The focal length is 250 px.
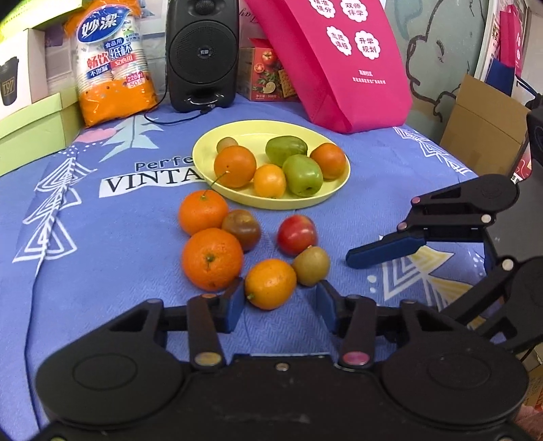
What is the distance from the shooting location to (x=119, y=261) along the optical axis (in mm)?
165

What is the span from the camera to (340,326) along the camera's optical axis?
104mm

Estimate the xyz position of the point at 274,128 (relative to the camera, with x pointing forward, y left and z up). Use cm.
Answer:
(35.3, 0.9, 14.0)

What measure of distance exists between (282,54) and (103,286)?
1.447 feet

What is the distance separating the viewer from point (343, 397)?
0.045 meters

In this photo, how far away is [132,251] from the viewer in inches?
6.89

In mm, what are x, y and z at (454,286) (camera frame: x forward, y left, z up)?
(173, -147, -53)

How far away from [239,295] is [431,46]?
3.560 ft

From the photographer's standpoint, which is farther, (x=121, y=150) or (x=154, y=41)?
(x=154, y=41)

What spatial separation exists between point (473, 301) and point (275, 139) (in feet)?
0.822

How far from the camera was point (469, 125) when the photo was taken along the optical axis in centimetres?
80.7

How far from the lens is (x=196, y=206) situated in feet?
0.614

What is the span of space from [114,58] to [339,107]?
39.9 cm

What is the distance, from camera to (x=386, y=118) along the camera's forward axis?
0.453 m

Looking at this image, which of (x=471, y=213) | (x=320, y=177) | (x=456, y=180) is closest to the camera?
(x=471, y=213)

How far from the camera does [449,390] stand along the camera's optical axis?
3.9cm

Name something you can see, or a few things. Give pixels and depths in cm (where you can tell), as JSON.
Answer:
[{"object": "tomato-print box", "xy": [268, 75], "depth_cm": 42.8}, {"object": "yellow plate", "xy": [326, 190]}, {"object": "orange cup pack", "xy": [114, 64], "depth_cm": 30.1}, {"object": "pink bag", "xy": [339, 61], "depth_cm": 37.8}, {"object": "red apple", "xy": [297, 234], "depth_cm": 18.3}, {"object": "dark tomato", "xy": [242, 229], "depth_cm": 18.2}]

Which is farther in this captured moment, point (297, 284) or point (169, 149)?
point (169, 149)
